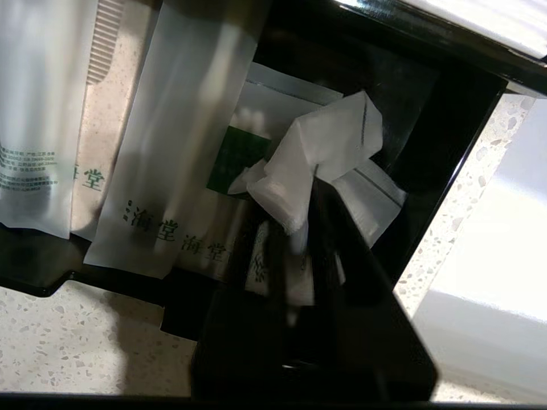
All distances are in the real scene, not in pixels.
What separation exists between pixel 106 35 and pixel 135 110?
0.095 feet

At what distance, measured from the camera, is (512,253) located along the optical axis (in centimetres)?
35.6

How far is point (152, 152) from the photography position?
0.15m

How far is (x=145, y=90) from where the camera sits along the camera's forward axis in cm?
14.5

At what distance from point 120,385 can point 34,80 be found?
171 mm

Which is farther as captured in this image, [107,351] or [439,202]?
[107,351]

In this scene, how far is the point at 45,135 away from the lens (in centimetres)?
14.4

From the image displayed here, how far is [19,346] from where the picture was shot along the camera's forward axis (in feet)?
0.66

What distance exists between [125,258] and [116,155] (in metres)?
0.04

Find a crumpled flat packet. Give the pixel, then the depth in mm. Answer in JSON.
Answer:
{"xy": [321, 154], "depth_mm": 131}

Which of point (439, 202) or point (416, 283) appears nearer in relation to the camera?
point (439, 202)

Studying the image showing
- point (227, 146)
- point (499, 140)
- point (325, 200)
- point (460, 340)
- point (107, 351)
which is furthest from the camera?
point (460, 340)

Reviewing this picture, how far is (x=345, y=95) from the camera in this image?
15.2 cm

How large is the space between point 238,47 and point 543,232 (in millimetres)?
357

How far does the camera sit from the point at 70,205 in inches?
6.27

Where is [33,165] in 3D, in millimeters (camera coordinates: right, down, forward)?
(-96, -16, 145)

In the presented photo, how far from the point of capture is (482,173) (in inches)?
7.27

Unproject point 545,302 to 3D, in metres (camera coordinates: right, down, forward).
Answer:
(0.268, 0.097, 0.369)
